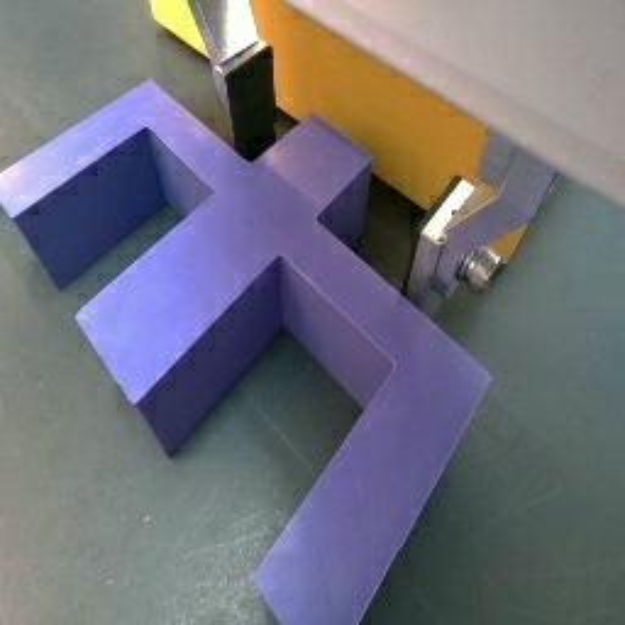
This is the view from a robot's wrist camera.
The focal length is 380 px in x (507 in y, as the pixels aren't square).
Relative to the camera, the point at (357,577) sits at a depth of 0.079 meters.
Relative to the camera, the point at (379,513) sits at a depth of 0.084 meters.
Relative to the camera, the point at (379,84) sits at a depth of 0.148 meters.
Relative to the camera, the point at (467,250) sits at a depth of 0.106 meters.
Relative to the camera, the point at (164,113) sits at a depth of 0.149 meters.
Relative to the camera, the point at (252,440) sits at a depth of 0.122 meters.
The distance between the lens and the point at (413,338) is 0.104 meters.
